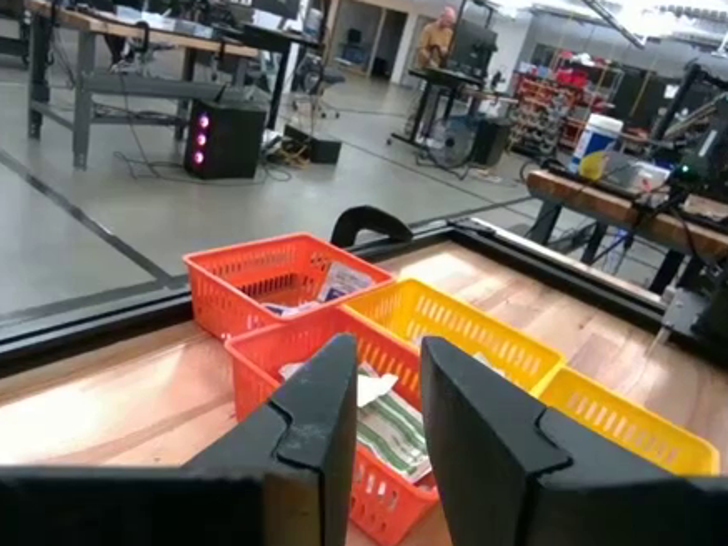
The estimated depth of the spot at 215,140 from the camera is 295 centimetres.
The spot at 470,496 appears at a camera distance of 8 centimetres.
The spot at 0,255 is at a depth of 179 centimetres.
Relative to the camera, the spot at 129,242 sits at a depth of 209 centimetres.
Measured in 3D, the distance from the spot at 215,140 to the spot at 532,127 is 229 centimetres.
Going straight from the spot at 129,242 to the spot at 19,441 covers 195 centimetres.
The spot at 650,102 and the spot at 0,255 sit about 365 centimetres from each other.
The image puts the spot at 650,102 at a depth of 348 centimetres.
